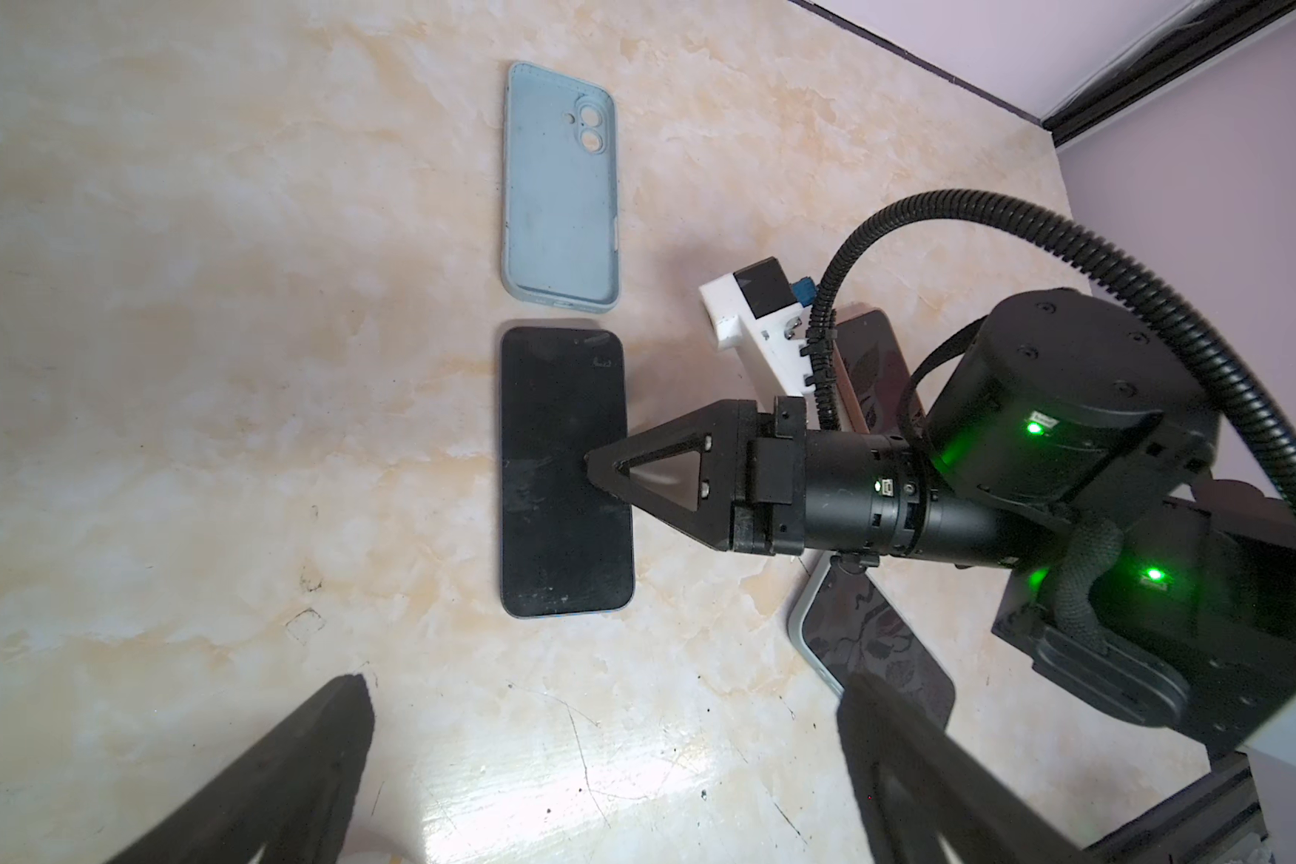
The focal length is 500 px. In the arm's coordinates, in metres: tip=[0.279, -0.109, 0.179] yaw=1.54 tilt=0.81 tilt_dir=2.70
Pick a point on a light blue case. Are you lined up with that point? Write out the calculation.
Light blue case: pixel (562, 186)
Where the gripper would land if lowered straight down: (466, 620)
Error right in the picture ≈ 0.044 m
Error up in the picture ≈ 0.242 m
Picture right, in the arm's axes = (cos(yaw), sin(yaw)) = (cos(1.54), sin(1.54)) = (0.031, 1.000)
Picture up, in the arm's axes = (-sin(yaw), cos(yaw)) = (-1.000, 0.031)
Move = error right * picture right + error up * picture up = 0.044 * (0.031, 1.000) + 0.242 * (-1.000, 0.031) = (-0.241, 0.052) m
Goal = tip + move = (0.279, -0.109) + (-0.241, 0.052) = (0.038, -0.057) m
Length of the move = sqrt((-0.241)^2 + 0.052^2) = 0.247 m
Lined up (within 0.02 m)? 0.247 >= 0.02, so no
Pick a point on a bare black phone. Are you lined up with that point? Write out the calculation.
Bare black phone: pixel (567, 528)
Where the gripper would land if lowered straight down: (466, 620)
Error right in the picture ≈ 0.050 m
Error up in the picture ≈ 0.043 m
Picture right, in the arm's axes = (cos(yaw), sin(yaw)) = (cos(1.54), sin(1.54)) = (0.031, 1.000)
Picture up, in the arm's axes = (-sin(yaw), cos(yaw)) = (-1.000, 0.031)
Move = error right * picture right + error up * picture up = 0.050 * (0.031, 1.000) + 0.043 * (-1.000, 0.031) = (-0.041, 0.051) m
Goal = tip + move = (0.279, -0.109) + (-0.041, 0.051) = (0.238, -0.058) m
Length of the move = sqrt((-0.041)^2 + 0.051^2) = 0.065 m
Lined up (within 0.02 m)? 0.065 >= 0.02, so no
